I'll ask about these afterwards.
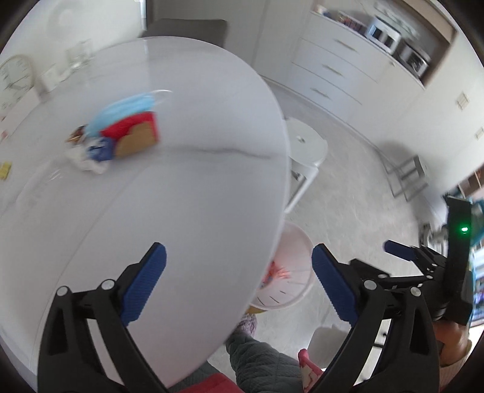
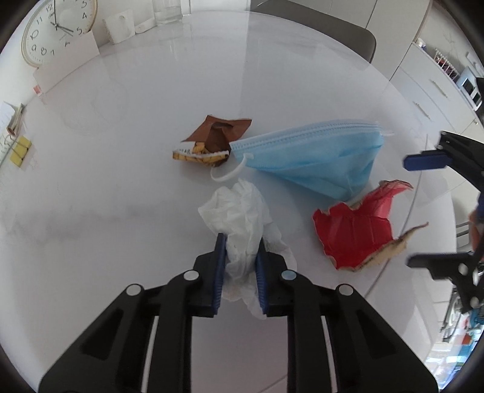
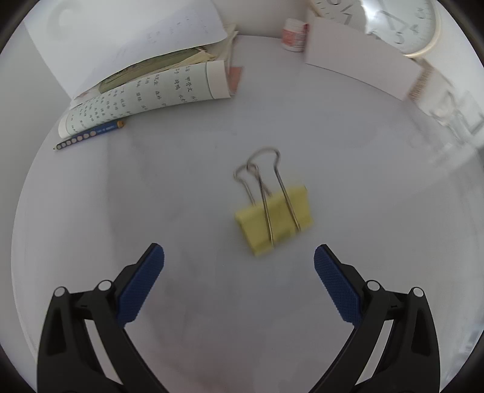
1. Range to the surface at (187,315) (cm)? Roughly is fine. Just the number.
11
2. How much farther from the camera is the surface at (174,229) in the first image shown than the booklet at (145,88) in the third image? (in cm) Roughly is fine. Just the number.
9
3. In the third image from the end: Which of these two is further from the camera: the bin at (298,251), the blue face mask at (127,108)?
bin
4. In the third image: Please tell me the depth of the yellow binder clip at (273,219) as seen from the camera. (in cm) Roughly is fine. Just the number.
11
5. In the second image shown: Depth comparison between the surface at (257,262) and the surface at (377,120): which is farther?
surface at (377,120)
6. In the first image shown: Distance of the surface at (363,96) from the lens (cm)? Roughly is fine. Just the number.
127
